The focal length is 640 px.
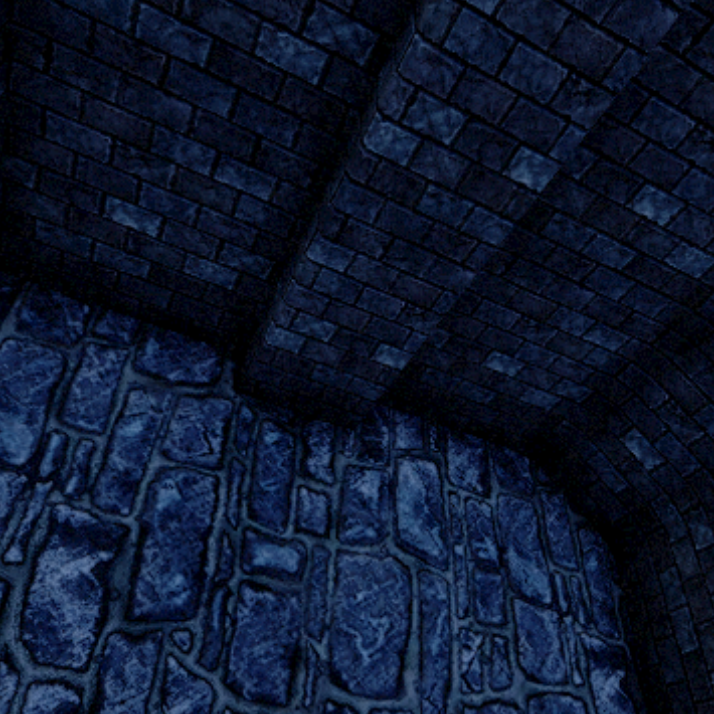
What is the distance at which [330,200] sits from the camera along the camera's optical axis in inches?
147

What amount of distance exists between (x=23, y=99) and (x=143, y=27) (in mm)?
833

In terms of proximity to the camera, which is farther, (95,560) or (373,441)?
(373,441)

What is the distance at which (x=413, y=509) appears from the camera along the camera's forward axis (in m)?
4.78

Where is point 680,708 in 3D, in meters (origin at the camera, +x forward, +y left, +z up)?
(4.33, -2.32, -2.53)

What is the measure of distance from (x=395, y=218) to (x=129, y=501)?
229 cm

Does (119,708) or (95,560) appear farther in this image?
(95,560)

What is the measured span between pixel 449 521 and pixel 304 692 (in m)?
1.84

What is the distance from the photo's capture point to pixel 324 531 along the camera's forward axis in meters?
4.29

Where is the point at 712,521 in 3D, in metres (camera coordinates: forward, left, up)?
(4.74, -2.65, -1.26)

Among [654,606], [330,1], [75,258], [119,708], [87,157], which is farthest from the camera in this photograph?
[654,606]

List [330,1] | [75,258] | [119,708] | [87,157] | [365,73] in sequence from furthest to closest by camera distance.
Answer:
1. [75,258]
2. [87,157]
3. [365,73]
4. [330,1]
5. [119,708]

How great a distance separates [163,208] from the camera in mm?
4162

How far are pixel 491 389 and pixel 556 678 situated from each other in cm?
223

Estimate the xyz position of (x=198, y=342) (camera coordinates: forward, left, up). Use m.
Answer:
(4.91, 1.21, 0.07)

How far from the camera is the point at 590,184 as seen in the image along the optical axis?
400cm

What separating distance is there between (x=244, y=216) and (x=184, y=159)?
0.47m

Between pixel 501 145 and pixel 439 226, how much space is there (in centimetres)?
53

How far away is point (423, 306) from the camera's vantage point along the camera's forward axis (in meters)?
4.16

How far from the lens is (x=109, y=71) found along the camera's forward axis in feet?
11.9

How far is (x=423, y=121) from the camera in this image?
3.37 metres

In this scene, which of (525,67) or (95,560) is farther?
(95,560)

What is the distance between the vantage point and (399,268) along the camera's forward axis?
3968mm
